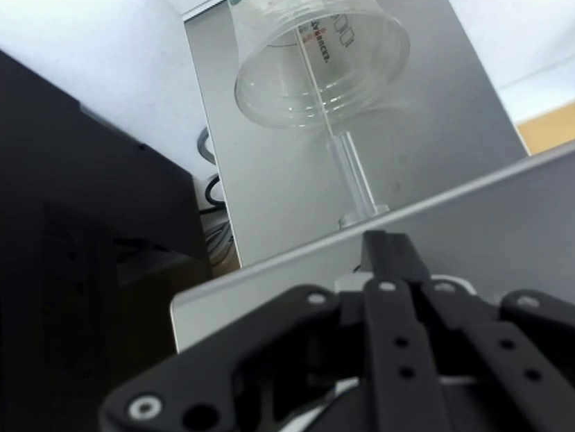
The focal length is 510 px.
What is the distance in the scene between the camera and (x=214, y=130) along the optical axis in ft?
1.17

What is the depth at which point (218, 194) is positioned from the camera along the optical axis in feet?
2.17

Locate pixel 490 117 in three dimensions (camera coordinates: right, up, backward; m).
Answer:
(0.116, 0.056, -0.288)

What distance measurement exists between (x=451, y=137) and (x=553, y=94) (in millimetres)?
427

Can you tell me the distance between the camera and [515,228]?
182mm

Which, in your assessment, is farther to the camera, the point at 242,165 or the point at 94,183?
the point at 94,183

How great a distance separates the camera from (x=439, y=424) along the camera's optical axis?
0.07 metres

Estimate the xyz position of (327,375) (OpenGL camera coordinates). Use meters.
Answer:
(0.010, -0.039, -0.125)

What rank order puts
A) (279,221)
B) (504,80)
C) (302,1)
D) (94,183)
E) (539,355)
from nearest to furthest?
1. (539,355)
2. (302,1)
3. (279,221)
4. (94,183)
5. (504,80)

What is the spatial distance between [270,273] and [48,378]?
7.90 inches

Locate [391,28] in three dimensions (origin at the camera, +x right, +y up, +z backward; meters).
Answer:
(0.054, 0.097, -0.262)

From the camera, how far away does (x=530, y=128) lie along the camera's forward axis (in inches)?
25.04

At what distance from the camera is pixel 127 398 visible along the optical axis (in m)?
0.09

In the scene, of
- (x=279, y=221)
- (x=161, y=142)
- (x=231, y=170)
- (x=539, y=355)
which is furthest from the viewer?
(x=161, y=142)

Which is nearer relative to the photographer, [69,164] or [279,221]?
[279,221]

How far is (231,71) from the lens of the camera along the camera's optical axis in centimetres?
36.5

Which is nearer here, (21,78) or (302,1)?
(302,1)

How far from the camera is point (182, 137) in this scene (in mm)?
572

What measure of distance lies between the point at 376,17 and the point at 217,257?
1.485 feet

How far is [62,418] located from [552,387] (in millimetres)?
321

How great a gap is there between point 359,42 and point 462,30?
0.207ft

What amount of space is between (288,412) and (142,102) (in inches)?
17.26

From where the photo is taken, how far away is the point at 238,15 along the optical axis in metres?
0.28
